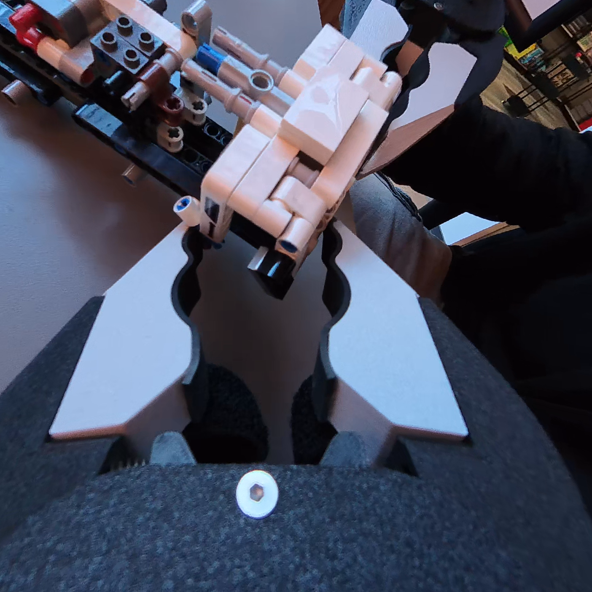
ok so point 154,224 and the blocky cab at 300,133, which one is further away from the camera in this shot
Tell me briefly.
That's point 154,224.

Tell me the distance from the viewpoint to point 254,126. No need to be exact. Tell me briefly.
90 mm from the camera.

Distance, the blocky cab at 300,133 to point 36,297? No need to be exact. Tell me briefly.
Roughly 111 mm in a straight line.

Camera-to-point 388,184 range? No need to be exact. Tell me briefly.
Maybe 494 mm.

